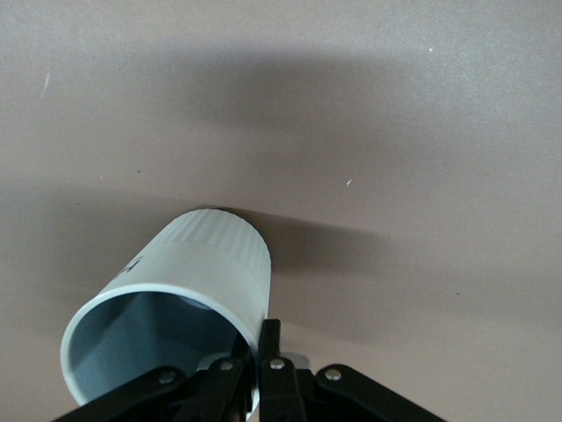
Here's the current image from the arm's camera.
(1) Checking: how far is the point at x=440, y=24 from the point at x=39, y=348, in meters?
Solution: about 0.392 m
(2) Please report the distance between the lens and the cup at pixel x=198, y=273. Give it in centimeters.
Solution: about 13.5 cm
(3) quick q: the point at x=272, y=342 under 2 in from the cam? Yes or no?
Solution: no
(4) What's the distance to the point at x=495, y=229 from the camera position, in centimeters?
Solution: about 19.0 cm
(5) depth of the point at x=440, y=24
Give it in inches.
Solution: about 6.3 in
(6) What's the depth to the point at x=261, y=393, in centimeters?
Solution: about 9.7 cm
